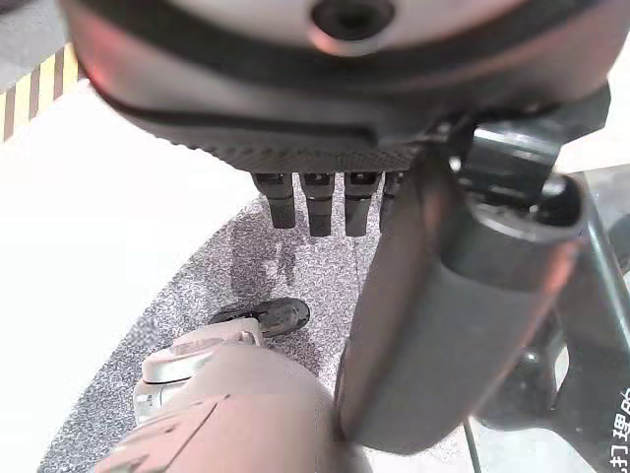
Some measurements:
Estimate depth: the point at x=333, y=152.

The depth is 70 mm.

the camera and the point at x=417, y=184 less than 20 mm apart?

Nope

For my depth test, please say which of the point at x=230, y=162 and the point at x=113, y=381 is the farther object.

It would be the point at x=113, y=381.

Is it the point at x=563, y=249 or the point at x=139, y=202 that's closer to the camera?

The point at x=563, y=249 is nearer.

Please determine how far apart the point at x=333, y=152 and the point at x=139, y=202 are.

Roughly 579 mm in a straight line.

